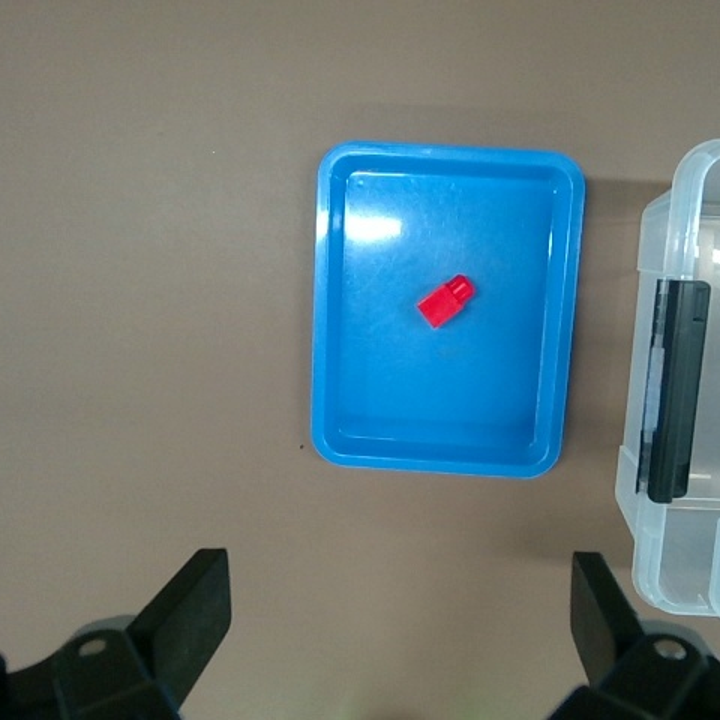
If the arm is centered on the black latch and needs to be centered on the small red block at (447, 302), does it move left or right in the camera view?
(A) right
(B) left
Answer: (B)
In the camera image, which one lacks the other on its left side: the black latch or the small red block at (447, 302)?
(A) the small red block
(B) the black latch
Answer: (A)
